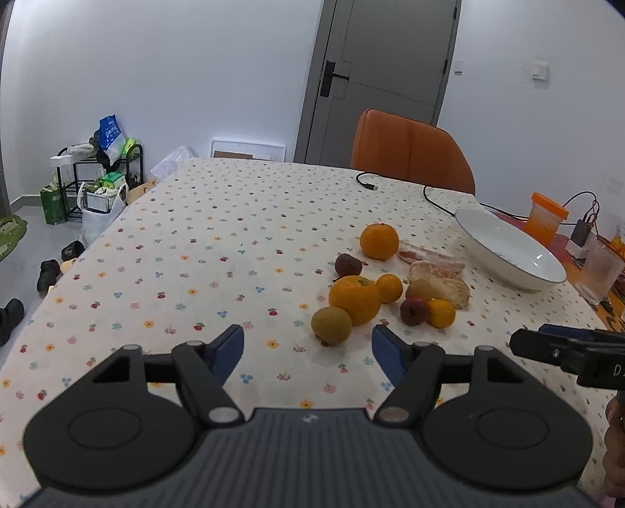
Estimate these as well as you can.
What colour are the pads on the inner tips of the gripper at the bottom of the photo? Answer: Blue
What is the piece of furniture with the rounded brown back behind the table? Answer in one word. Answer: Chair
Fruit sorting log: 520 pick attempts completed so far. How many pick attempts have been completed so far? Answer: 520 pick attempts
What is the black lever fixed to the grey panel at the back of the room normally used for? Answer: Opening the door
Roughly how far is the surface at x=325, y=180 from the white bowl @ x=484, y=250 in the actual scene? Use a full sentence. Answer: The 3D distance between the surface at x=325, y=180 and the white bowl @ x=484, y=250 comes to 31.6 cm.
closer to camera: the orange chair @ x=410, y=151 or the white bowl @ x=484, y=250? Use a full sentence. Answer: Looking at the orange chair @ x=410, y=151 and the white bowl @ x=484, y=250, the camera sits closer to the white bowl.
